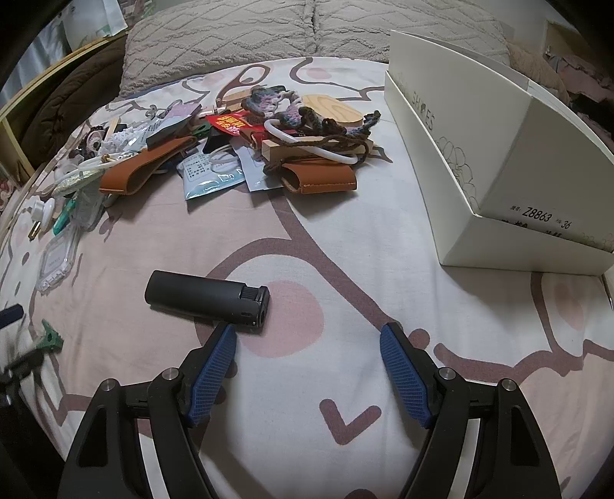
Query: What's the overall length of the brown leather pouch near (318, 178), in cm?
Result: around 5.2 centimetres
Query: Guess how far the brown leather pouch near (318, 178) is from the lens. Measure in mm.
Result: around 145 millimetres
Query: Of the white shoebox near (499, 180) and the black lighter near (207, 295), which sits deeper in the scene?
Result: the black lighter
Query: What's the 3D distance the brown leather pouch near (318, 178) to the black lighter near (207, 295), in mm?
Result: around 98 millimetres
